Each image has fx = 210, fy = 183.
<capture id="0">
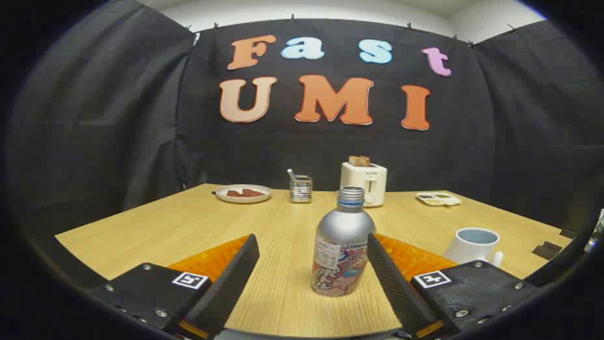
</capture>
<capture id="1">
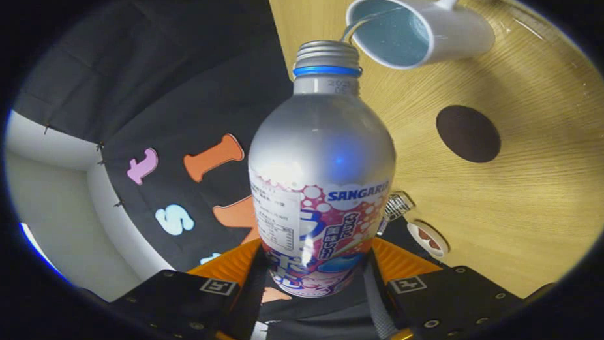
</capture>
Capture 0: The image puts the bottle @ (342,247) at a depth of eight inches.
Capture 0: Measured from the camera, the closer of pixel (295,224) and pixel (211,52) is pixel (295,224).
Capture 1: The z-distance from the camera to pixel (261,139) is three inches.
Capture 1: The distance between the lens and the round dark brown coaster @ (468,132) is seven inches.
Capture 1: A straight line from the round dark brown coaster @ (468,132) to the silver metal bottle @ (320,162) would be eight inches long.
